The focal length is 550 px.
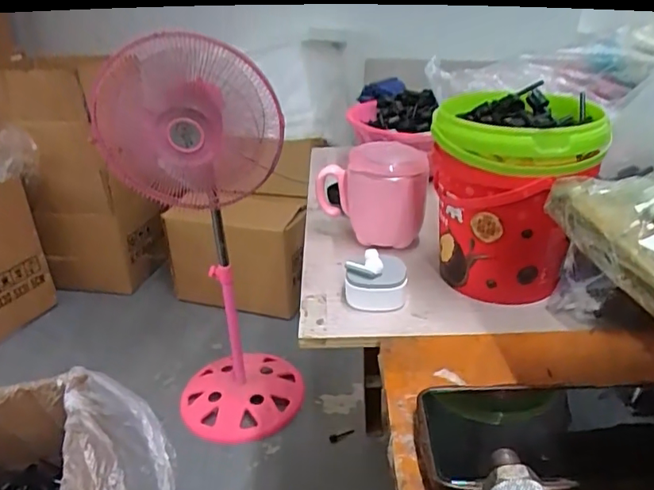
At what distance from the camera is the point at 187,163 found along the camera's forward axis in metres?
0.998

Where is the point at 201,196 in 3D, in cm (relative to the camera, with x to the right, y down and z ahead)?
(-24.5, -9.5, 107.1)

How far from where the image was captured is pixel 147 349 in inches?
67.38

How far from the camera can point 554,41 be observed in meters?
0.767

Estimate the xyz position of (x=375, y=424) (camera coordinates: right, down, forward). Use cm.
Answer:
(11.2, 41.2, 125.6)

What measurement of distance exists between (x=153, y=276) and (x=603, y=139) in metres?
1.627

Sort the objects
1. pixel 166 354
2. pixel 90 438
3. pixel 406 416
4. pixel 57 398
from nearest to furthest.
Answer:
1. pixel 406 416
2. pixel 90 438
3. pixel 57 398
4. pixel 166 354

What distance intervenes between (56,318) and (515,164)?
166.3cm

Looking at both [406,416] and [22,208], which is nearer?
[406,416]

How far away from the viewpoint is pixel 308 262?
564mm

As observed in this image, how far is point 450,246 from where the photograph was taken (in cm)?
47.7

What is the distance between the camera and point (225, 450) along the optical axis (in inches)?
48.54

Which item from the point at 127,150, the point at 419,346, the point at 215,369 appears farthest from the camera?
the point at 215,369

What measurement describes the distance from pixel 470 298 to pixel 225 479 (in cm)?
90.1

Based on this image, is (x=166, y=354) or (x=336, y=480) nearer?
(x=336, y=480)

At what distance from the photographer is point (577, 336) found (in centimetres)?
41.7

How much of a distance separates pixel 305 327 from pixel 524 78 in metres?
0.348

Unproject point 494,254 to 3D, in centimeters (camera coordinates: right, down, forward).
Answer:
(13.7, 0.8, 44.7)

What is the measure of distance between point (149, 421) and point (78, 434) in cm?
13.2

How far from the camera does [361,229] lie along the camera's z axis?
0.675 metres

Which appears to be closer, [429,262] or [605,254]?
[605,254]

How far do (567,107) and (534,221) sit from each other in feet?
0.428

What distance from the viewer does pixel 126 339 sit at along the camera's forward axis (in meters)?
1.761
